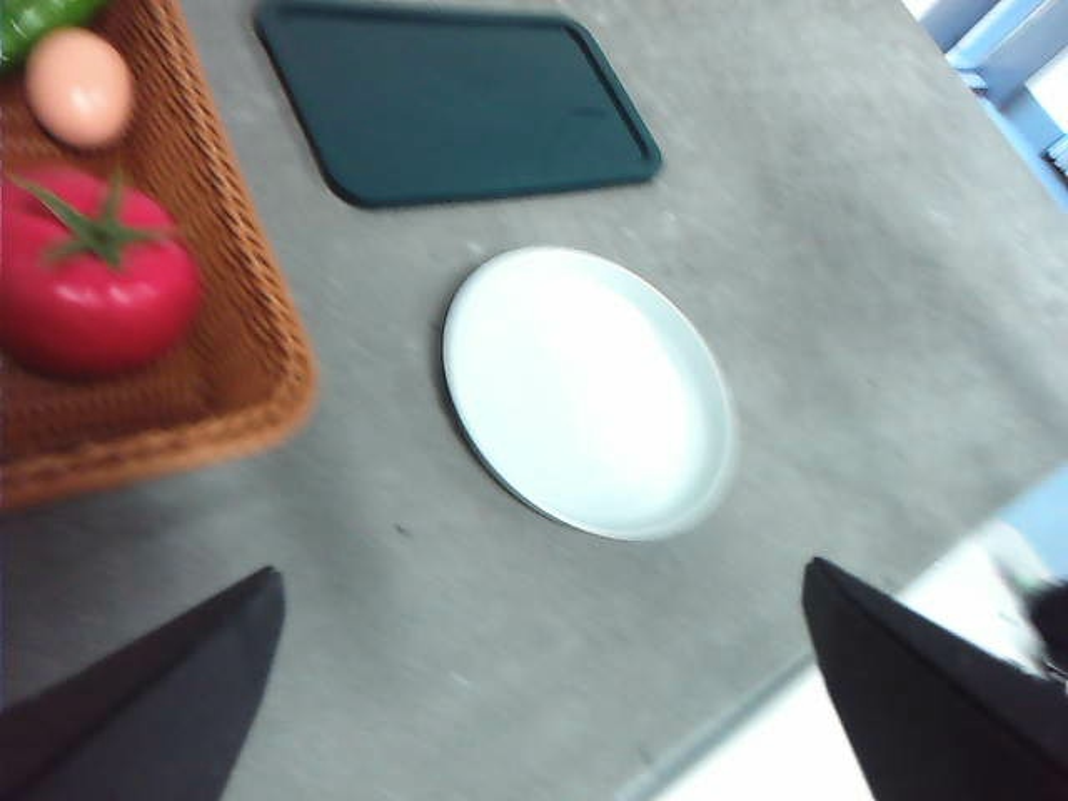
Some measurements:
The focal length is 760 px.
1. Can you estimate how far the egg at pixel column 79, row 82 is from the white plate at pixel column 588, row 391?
29.6cm
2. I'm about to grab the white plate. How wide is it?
19.3cm
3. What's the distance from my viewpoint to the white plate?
45.4cm
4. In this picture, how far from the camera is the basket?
33.3cm
